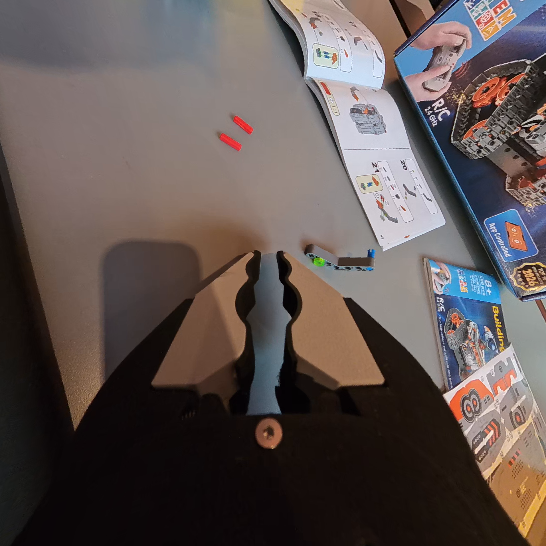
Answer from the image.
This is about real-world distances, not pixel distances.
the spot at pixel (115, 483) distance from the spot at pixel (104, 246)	11.1 centimetres
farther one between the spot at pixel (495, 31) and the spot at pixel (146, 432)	the spot at pixel (495, 31)
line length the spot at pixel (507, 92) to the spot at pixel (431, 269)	19.0 centimetres
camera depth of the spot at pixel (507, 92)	22.7 centimetres
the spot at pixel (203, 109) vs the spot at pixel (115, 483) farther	the spot at pixel (203, 109)
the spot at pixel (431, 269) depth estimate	22.8 centimetres
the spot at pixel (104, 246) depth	12.0 centimetres
